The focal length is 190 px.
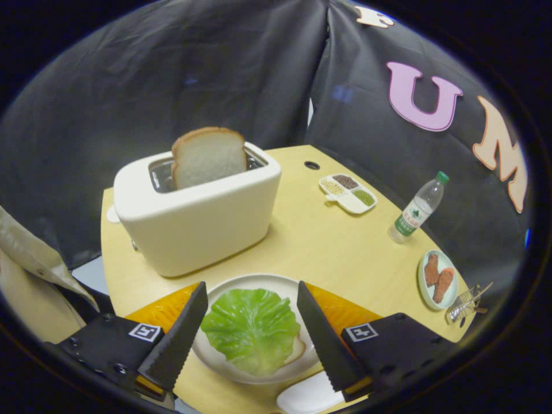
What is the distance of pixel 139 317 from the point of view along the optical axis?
66mm

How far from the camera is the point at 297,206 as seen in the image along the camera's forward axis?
0.452 meters

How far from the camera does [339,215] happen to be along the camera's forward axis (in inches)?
18.03

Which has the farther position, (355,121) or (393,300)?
(355,121)

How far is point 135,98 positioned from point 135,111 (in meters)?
0.062

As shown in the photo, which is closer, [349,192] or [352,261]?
[352,261]

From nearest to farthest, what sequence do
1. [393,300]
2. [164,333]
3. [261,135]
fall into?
[164,333] → [393,300] → [261,135]

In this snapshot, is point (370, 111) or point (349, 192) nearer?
point (349, 192)

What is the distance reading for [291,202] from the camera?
1.499 feet

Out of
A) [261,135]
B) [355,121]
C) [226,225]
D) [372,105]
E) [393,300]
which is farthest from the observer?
[261,135]

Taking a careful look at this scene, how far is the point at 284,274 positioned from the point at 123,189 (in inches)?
11.31

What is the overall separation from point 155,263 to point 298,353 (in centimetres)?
25.1

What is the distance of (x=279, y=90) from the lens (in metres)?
0.622

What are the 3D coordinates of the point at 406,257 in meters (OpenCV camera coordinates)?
(0.341, 0.142, 0.385)

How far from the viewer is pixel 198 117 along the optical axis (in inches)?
22.93

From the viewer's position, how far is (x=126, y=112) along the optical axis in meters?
0.403

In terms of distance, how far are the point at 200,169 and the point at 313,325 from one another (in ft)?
0.683

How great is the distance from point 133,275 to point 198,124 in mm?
619

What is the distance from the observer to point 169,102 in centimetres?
47.7

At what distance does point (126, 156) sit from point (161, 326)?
29.03 inches

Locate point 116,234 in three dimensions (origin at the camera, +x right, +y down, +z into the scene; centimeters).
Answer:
(-31.5, 5.9, 27.2)

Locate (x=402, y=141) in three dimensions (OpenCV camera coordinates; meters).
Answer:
(0.464, -0.275, 0.533)

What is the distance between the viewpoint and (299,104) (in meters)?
0.686
